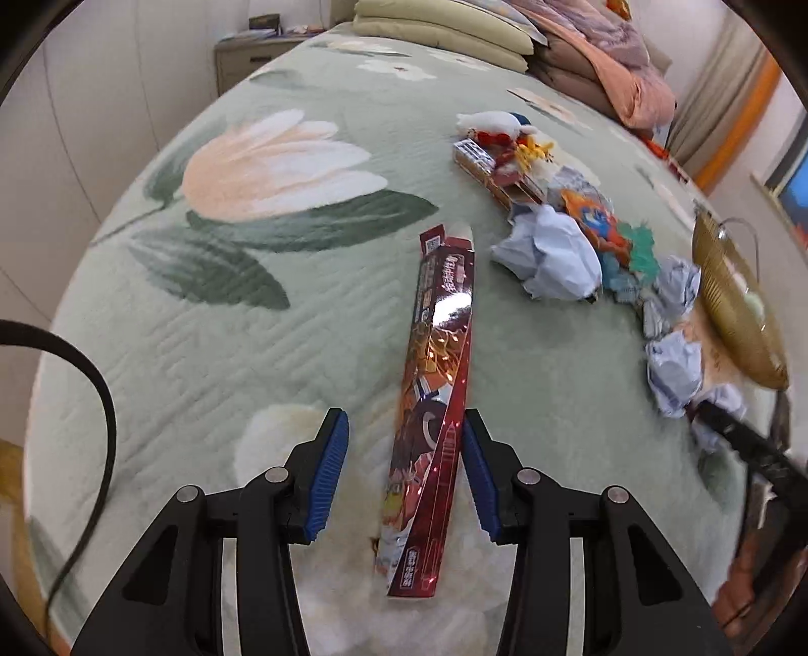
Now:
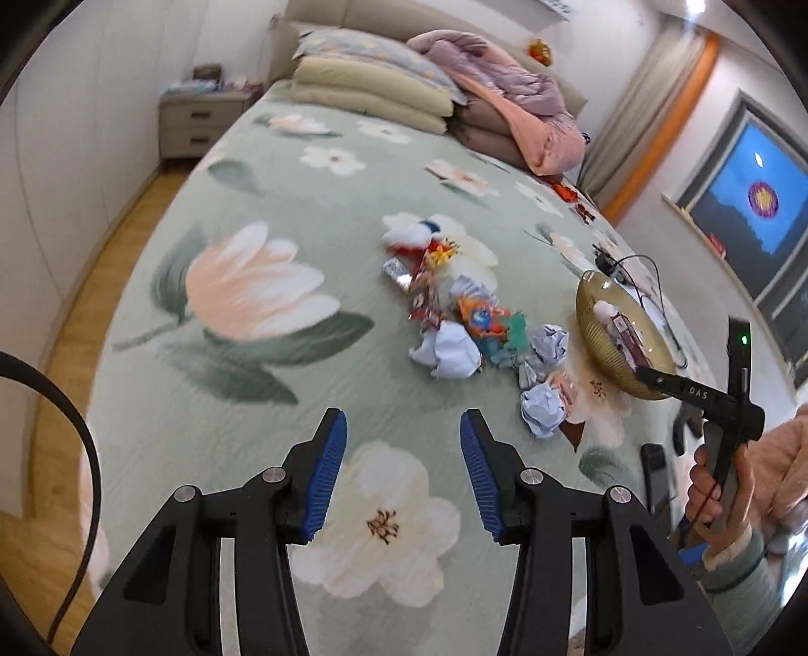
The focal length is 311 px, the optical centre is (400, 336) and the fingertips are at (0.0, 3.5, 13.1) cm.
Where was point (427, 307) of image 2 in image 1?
[516, 197]
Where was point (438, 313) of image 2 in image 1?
[536, 199]
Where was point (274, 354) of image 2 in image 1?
[272, 235]
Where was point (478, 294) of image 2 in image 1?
[590, 192]
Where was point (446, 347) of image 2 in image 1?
[554, 238]
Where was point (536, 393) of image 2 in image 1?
[671, 344]
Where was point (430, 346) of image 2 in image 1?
[526, 236]
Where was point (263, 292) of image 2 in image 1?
[279, 167]
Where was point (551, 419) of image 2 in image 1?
[689, 388]
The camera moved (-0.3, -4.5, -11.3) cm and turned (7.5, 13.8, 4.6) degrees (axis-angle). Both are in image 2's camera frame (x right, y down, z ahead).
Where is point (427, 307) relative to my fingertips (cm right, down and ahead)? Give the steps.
Match in image 1: (516, 197)
Lens distortion: too large to triangulate
Estimated depth ≈ 29.8 cm
Right of the camera = (x − centre x) × depth ÷ focal length = (427 − 400) × 29.8 ÷ 311 = 2.6 cm
Down from the camera = (y − centre y) × depth ÷ focal length = (307 − 336) × 29.8 ÷ 311 = -2.8 cm
Offset = (right, down, depth) − fingertips = (2.6, -2.8, 29.8) − (0.0, 3.5, 13.1) = (2.6, -6.3, 16.7) cm
Between the fingers? no
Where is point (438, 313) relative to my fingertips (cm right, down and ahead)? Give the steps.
Match in image 1: (536, 199)
Lens distortion: too large to triangulate
Estimated depth ≈ 29.1 cm
Right of the camera = (x − centre x) × depth ÷ focal length = (438 − 400) × 29.1 ÷ 311 = 3.6 cm
Down from the camera = (y − centre y) × depth ÷ focal length = (313 − 336) × 29.1 ÷ 311 = -2.2 cm
Offset = (right, down, depth) − fingertips = (3.6, -2.2, 29.1) − (0.0, 3.5, 13.1) = (3.6, -5.7, 16.0) cm
Between the fingers? no
